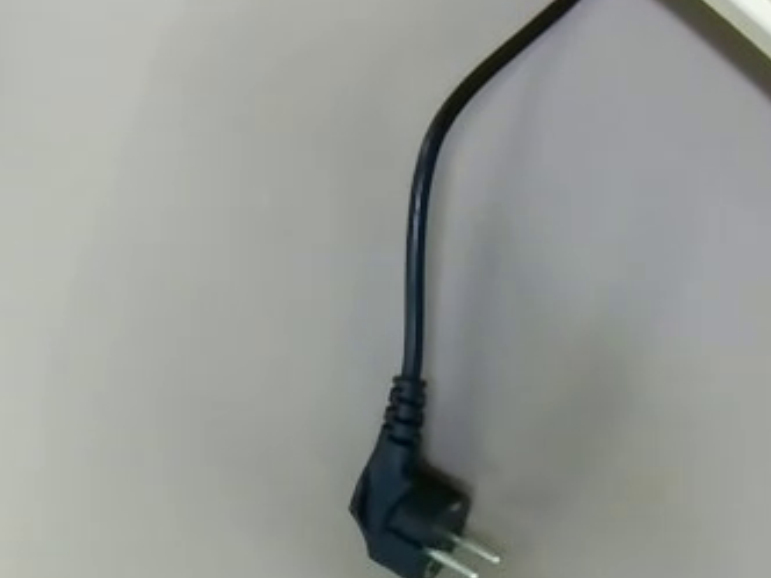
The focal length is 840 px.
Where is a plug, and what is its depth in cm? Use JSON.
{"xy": [407, 507], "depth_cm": 27.8}
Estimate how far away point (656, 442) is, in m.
0.292
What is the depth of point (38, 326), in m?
0.324
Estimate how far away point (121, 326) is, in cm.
31.9
